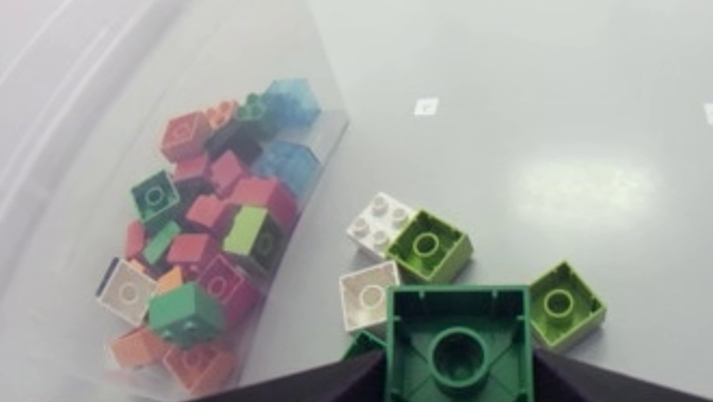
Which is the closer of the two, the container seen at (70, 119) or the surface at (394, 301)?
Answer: The surface at (394, 301)
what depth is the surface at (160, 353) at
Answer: Roughly 21.6 cm
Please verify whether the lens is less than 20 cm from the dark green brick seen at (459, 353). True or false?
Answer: True
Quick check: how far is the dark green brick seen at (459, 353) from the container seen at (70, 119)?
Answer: Roughly 14.8 cm
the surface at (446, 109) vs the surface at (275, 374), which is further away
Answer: The surface at (446, 109)
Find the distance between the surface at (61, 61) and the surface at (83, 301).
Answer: Roughly 20.8 cm
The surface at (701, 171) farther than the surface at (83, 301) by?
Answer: Roughly 5.1 cm
